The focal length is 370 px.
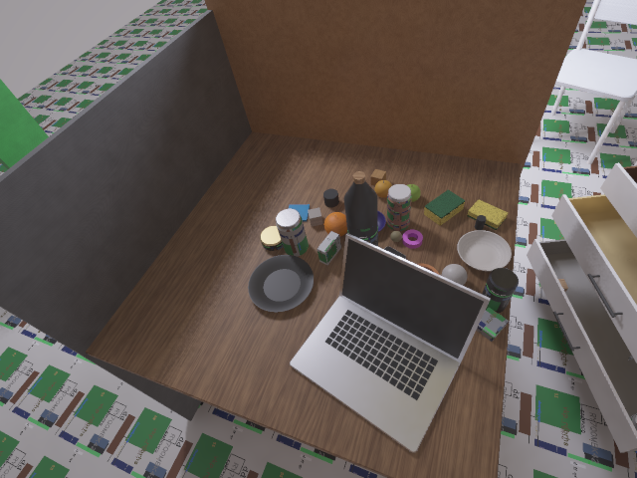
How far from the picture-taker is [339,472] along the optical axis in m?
1.45

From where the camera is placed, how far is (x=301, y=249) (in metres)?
1.15

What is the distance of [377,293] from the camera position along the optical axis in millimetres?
949

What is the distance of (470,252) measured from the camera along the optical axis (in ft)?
3.58

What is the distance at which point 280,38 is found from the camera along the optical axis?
1.26 m

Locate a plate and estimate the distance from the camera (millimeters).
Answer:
(281, 283), 1113 millimeters

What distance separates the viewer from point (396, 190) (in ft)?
3.58

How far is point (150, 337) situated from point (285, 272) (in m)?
0.43

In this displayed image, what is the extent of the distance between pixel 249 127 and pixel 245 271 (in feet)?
2.46

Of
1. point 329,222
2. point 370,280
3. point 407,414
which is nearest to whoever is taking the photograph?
point 407,414

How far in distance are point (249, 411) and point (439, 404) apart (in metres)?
0.45

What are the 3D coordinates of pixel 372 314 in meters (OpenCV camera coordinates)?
(0.147, 0.204, 1.000)

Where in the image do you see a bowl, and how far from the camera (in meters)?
(484, 250), 1.089 meters

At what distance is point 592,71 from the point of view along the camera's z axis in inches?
83.53

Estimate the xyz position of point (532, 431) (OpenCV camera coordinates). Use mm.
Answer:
(845, 758, 1451)

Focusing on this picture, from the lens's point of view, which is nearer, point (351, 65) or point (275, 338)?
point (275, 338)

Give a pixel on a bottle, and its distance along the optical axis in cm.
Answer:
(361,210), 94.7 cm

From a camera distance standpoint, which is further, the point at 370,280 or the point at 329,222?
the point at 329,222

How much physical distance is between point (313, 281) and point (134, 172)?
62.1cm

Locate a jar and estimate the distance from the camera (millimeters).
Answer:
(292,232), 1077 millimeters

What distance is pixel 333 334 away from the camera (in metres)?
0.98
